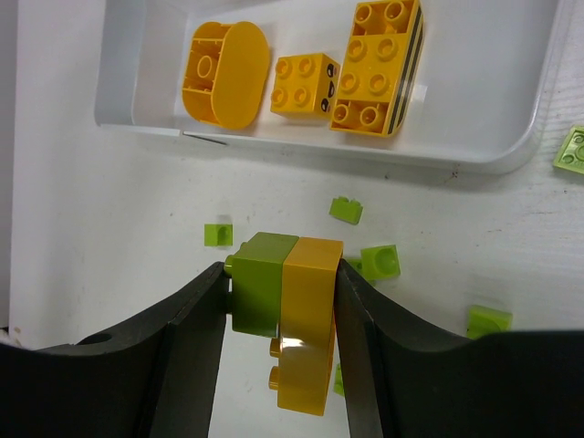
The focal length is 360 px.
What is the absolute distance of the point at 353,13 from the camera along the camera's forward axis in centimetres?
20.0

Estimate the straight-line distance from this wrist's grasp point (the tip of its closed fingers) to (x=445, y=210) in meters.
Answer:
0.084

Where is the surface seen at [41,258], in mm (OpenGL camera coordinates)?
(-355, -52, -501)

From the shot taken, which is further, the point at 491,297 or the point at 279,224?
the point at 279,224

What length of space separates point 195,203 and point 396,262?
0.172m

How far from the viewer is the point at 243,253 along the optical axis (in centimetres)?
13.5

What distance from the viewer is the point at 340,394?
0.644 feet

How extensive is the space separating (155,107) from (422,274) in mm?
235

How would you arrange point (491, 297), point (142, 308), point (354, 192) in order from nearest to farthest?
point (491, 297) → point (354, 192) → point (142, 308)

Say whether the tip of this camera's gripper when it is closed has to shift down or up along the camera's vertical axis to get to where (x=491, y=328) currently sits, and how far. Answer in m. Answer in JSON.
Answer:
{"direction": "down", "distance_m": 0.026}

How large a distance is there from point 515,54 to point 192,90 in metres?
0.167

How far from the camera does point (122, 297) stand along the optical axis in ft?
1.176

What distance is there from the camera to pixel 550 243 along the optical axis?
146 millimetres

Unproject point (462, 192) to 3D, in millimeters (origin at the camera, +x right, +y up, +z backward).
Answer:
(78, 13, -167)

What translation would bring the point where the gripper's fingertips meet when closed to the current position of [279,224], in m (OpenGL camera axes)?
(-0.004, 0.018, -0.085)

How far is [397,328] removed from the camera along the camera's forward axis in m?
0.079

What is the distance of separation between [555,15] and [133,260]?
0.350m

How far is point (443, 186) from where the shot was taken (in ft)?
0.563

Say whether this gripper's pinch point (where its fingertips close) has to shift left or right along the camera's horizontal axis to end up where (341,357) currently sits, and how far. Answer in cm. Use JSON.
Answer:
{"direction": "right", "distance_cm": 2.1}

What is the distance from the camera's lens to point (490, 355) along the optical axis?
36mm

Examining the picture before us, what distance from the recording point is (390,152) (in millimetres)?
157

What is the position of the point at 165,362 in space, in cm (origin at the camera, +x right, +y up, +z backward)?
(-2.7, -2.9, -7.4)

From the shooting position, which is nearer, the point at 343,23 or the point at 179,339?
the point at 179,339

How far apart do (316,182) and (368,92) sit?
0.063m

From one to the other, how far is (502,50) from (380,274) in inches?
4.45

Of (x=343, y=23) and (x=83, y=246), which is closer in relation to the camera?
(x=343, y=23)

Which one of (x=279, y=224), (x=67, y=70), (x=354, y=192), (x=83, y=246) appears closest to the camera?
(x=354, y=192)
